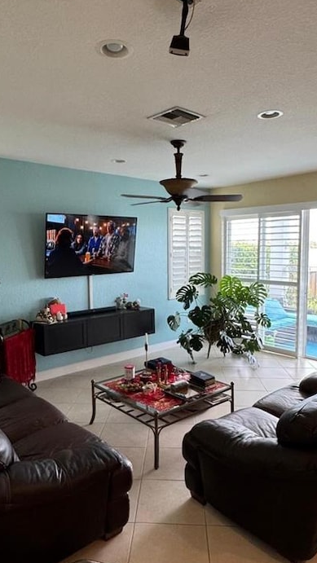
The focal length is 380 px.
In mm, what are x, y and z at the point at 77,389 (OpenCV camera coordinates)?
(-932, 1229, 4285)

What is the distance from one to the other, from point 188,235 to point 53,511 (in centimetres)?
494

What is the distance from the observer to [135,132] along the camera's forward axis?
3138 millimetres

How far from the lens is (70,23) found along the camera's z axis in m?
1.63

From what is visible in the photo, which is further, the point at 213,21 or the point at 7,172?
the point at 7,172

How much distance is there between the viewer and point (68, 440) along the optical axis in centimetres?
230

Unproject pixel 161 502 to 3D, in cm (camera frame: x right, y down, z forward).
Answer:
(2, 140, 239)

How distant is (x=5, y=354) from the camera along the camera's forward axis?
3738 millimetres

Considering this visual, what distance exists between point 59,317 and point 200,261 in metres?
2.87

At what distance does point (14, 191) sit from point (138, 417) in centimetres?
282

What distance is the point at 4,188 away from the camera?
163 inches

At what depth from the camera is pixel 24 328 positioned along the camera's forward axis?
4095mm

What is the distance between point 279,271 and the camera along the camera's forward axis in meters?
5.59

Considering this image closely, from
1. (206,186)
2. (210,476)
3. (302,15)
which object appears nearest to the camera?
(302,15)

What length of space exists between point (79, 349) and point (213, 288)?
2.78m

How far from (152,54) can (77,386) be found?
11.6ft

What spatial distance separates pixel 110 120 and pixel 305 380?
8.56ft

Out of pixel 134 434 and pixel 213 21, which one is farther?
pixel 134 434

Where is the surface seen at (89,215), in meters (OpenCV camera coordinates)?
(-0.86, -0.81, 4.67)

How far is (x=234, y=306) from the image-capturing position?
534cm

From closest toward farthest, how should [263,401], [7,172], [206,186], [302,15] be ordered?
[302,15], [263,401], [7,172], [206,186]

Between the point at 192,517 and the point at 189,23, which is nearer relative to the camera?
the point at 189,23

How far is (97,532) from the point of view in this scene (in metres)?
2.00
